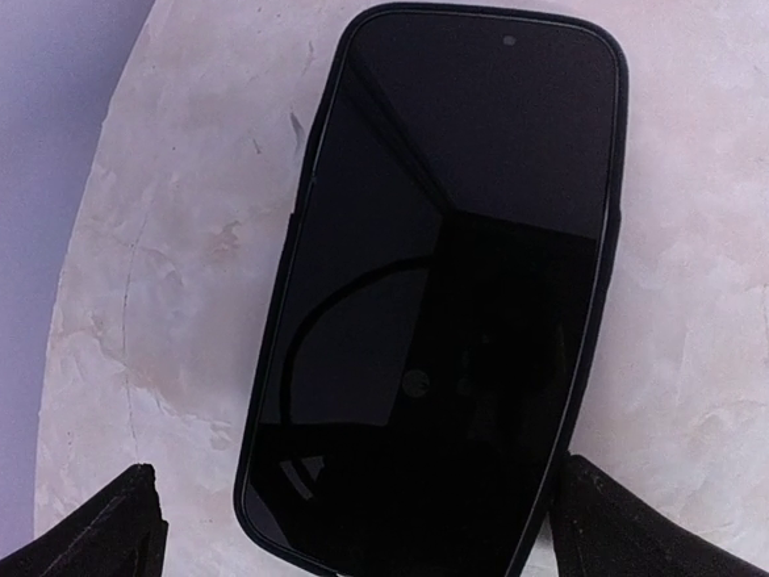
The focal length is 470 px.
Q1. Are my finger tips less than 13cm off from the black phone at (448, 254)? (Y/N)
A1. Y

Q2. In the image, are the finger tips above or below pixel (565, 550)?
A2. above

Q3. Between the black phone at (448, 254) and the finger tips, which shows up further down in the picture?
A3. the finger tips

